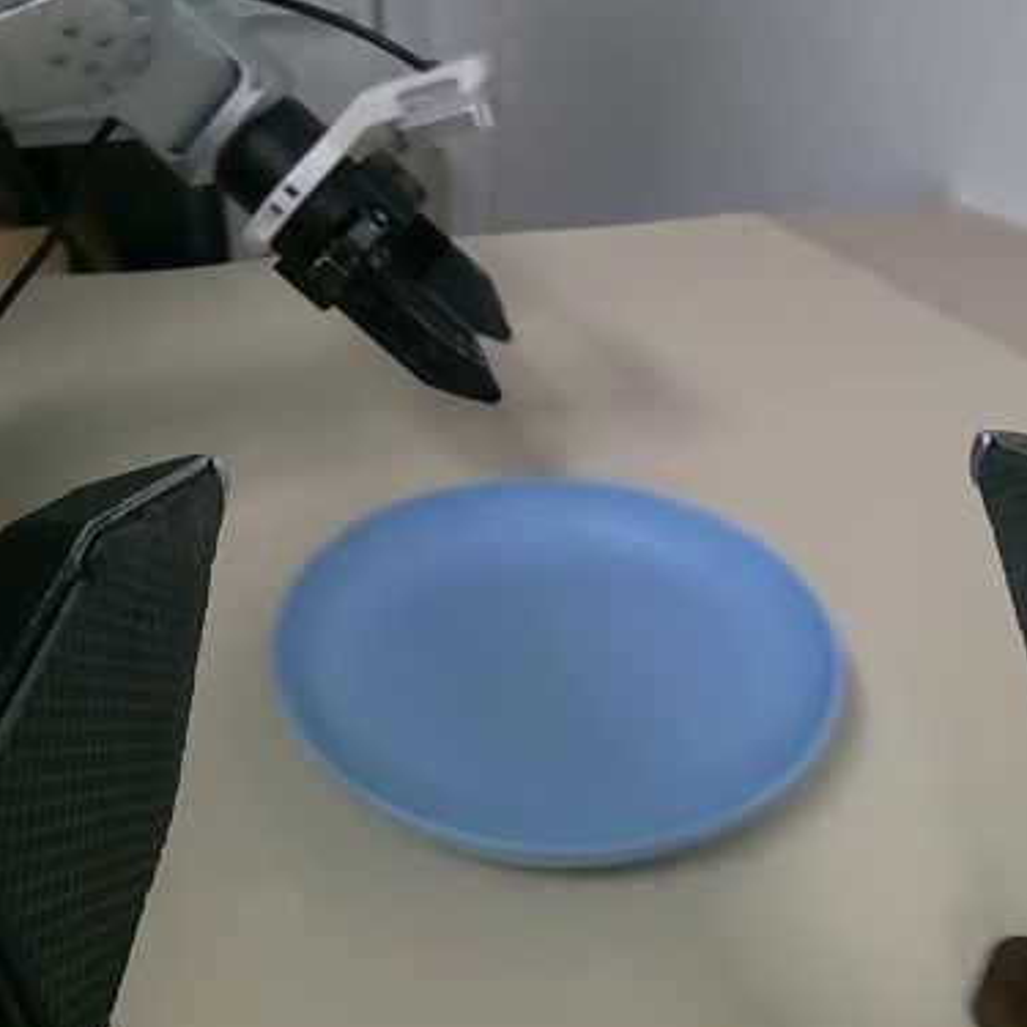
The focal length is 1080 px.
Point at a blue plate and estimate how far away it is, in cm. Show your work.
Position in the image: (560, 672)
Opposite edges: (272, 672), (844, 672)
Span in the image = 844 − 272 = 572 px
Actual span ≈ 18.1 cm
Distance from the camera = focal length × actual span / span in the image = 1080 × 18.1 / 572 = 34.2 cm
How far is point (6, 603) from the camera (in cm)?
6.8
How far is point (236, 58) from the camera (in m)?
0.412
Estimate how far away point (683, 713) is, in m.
0.342
